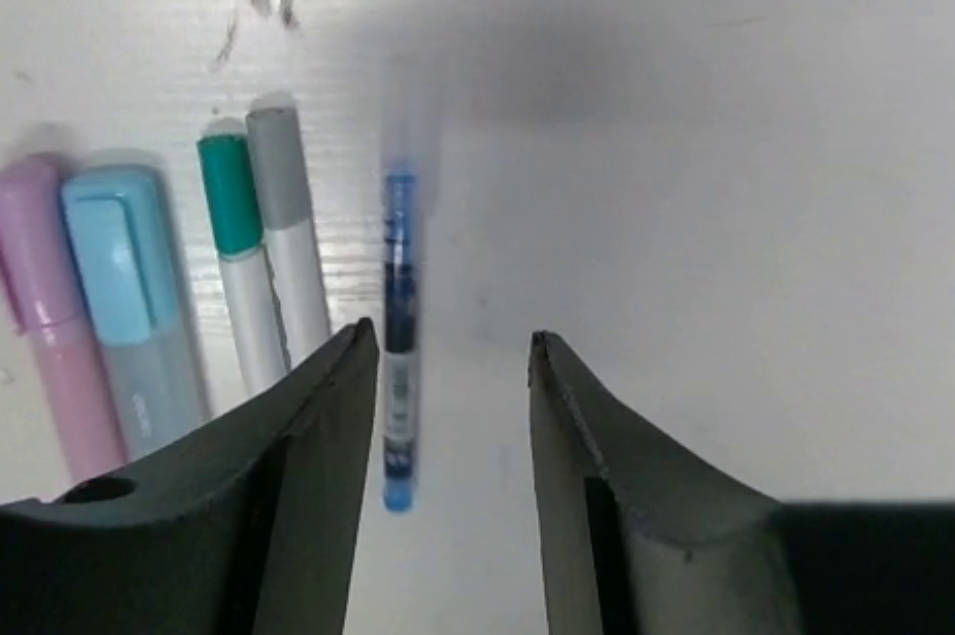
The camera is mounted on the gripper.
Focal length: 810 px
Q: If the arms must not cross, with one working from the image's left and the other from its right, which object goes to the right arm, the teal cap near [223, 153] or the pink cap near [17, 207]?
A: the teal cap
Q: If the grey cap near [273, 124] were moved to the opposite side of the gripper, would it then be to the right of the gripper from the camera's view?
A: yes
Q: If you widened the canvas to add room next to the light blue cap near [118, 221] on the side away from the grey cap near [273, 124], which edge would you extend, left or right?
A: left
